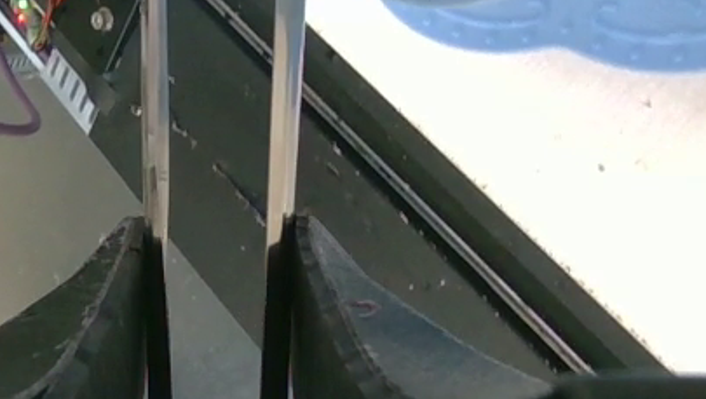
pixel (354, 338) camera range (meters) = 0.09
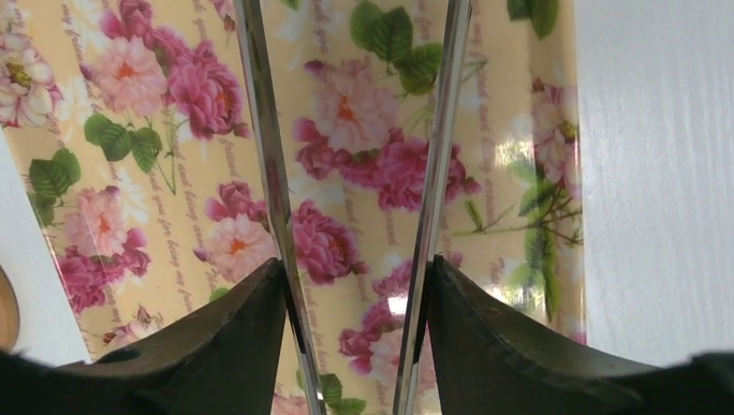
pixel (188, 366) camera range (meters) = 0.07
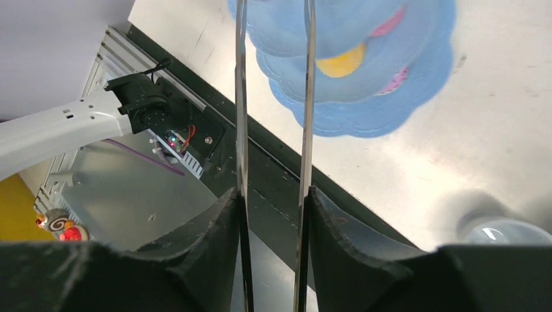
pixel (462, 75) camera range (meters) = 0.36
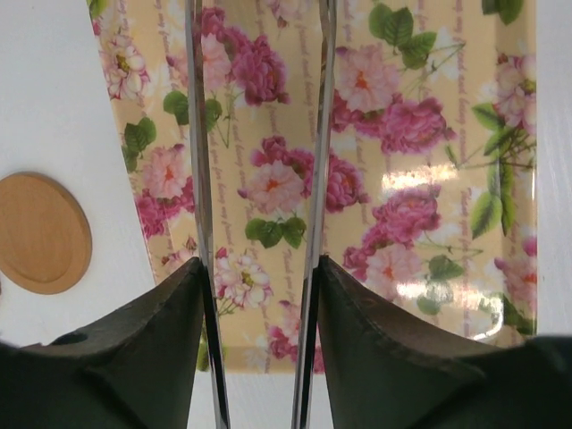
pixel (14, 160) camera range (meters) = 0.26
